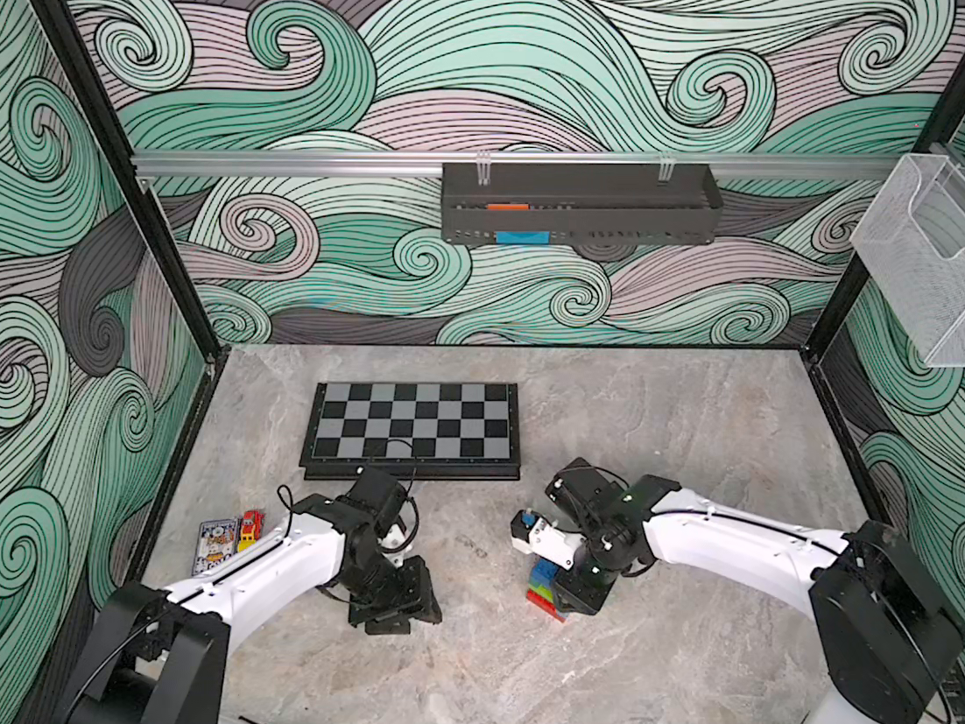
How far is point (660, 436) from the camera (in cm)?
110.4
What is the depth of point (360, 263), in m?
1.141
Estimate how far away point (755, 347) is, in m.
1.269
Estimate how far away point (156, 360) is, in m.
1.090
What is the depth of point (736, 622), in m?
0.888
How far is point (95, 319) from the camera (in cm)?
91.7
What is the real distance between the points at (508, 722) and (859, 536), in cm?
50.9
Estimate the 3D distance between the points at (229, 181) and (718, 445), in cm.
91.6
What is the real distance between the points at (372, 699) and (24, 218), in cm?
74.0
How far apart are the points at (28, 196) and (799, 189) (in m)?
1.101
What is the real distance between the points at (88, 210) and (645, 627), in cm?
98.2
